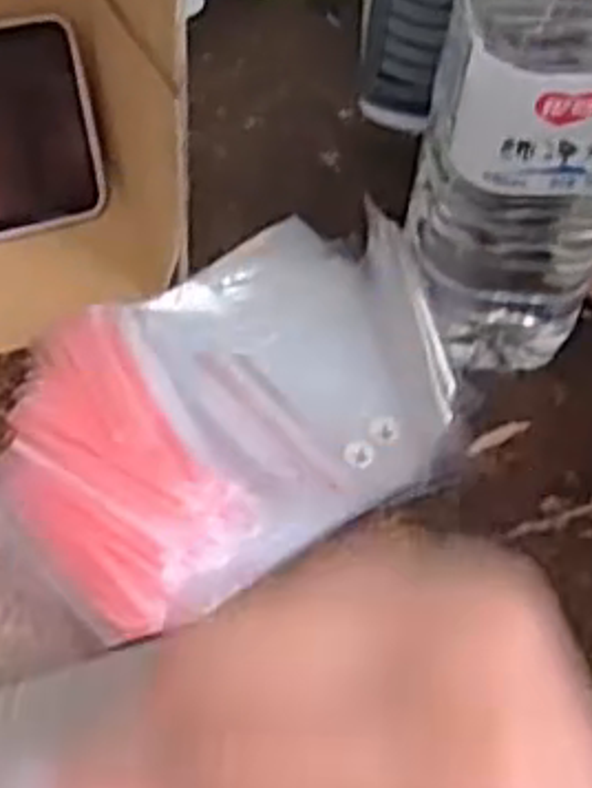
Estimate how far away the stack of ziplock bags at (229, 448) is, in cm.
41.1
